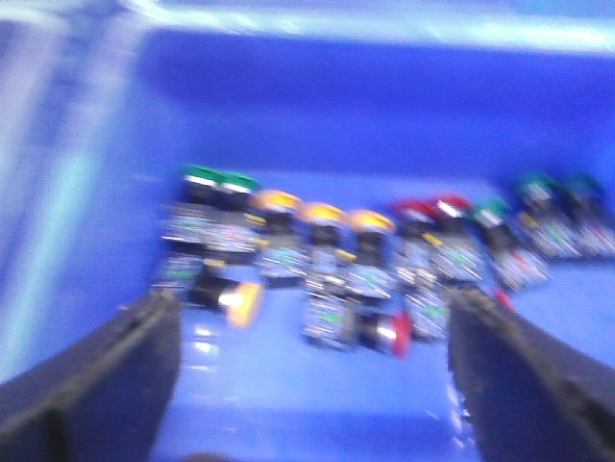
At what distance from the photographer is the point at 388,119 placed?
1.309ft

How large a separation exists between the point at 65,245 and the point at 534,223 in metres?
0.37

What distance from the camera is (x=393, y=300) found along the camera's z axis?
0.39 meters

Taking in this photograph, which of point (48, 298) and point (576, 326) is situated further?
point (576, 326)

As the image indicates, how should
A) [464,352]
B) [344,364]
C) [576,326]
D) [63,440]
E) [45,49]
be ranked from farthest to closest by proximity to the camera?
[576,326] → [344,364] → [45,49] → [464,352] → [63,440]

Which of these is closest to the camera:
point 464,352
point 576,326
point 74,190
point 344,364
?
point 464,352

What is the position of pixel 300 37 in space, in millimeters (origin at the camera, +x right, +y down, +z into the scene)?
(-6, -123, 339)

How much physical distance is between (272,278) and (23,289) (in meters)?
0.19

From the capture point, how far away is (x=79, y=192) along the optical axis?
0.26 meters

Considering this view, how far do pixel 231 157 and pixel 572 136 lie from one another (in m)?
0.30

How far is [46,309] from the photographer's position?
0.22 meters

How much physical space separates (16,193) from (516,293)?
381mm

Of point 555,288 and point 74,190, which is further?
point 555,288

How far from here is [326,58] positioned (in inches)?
13.82

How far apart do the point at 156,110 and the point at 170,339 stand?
0.29m

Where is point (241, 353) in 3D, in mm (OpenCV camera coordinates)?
(-52, 113, 370)

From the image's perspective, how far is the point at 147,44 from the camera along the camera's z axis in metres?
0.34

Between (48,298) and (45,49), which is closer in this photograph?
(48,298)

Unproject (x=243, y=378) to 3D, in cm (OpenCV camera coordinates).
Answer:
(-4.9, 12.9, 36.0)

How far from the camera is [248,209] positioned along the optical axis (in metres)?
0.41

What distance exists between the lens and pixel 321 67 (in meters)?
0.36

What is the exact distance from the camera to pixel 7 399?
6.7 centimetres

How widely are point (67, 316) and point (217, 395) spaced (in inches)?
5.86
